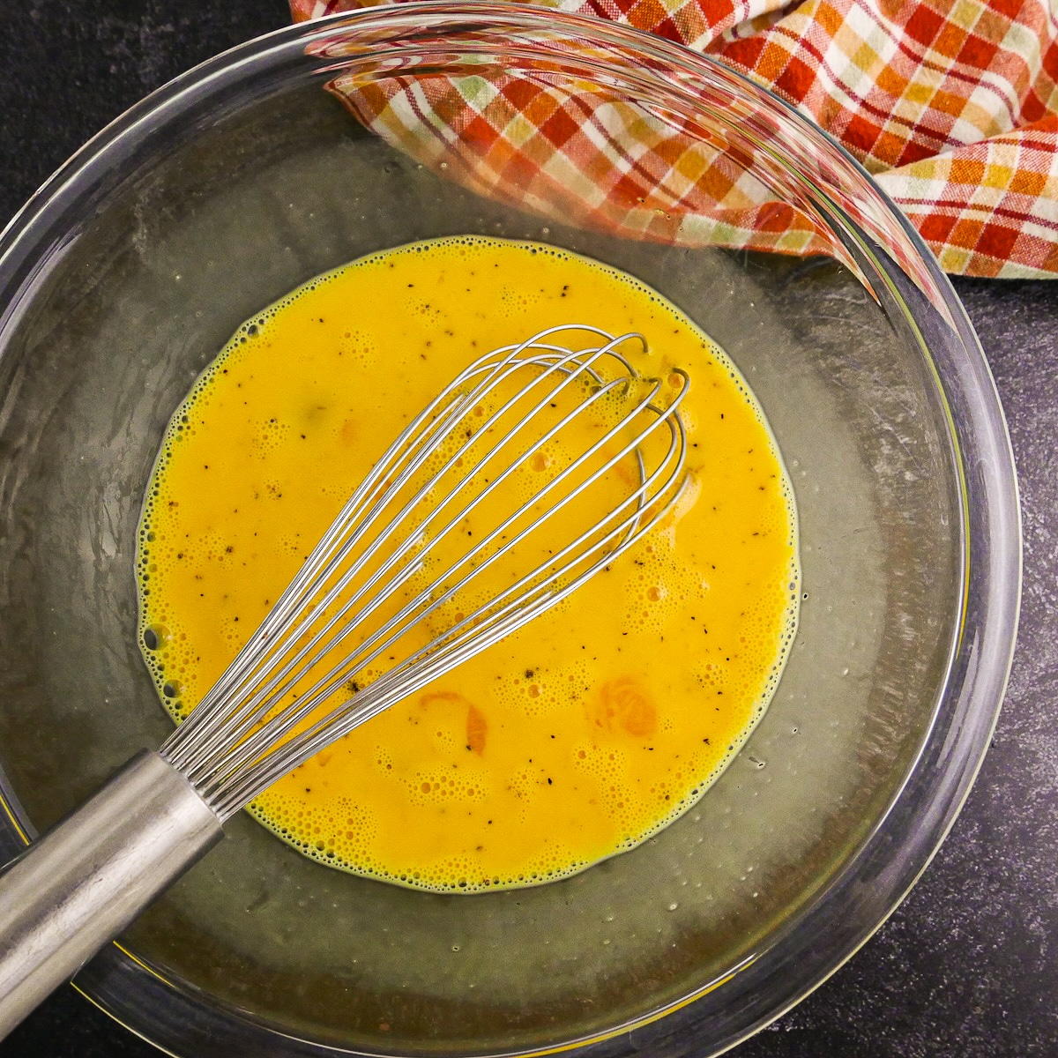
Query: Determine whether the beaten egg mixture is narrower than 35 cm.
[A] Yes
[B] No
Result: A
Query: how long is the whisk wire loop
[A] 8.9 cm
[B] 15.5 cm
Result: B
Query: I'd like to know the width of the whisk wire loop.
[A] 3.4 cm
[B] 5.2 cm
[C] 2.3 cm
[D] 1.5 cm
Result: B
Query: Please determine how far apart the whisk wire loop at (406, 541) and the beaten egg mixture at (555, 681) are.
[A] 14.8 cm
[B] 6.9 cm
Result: B
